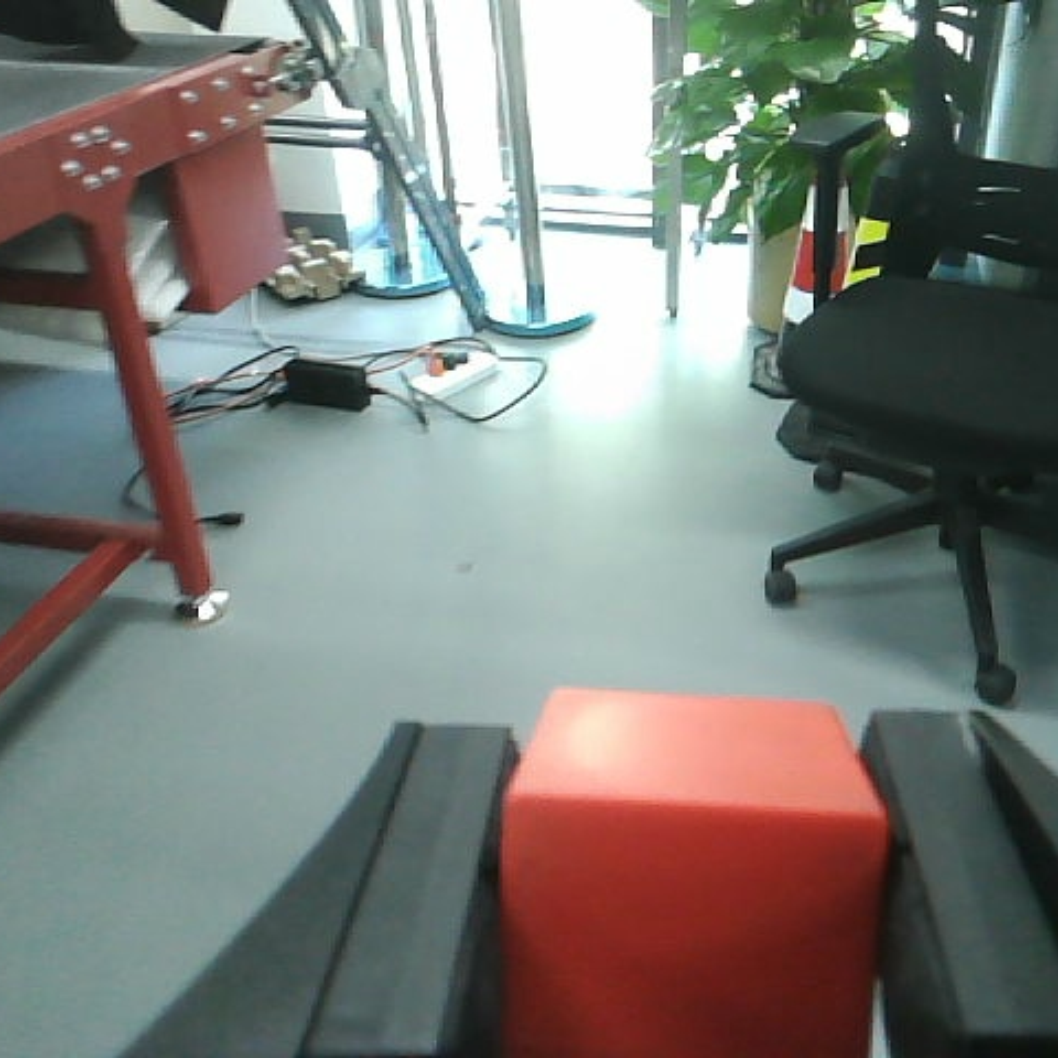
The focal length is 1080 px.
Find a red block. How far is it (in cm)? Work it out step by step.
Position in the image: (693, 843)
Edge pixels: (501, 873), (882, 873)
Apparent size = 882 - 501 = 381 px
Actual size: about 3.1 cm
Depth = focal length * actual size / apparent size = 1080 * 3.1 / 381 = 8.8 cm
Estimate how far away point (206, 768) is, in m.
1.408
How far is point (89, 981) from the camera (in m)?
1.149
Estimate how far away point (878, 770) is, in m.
0.093
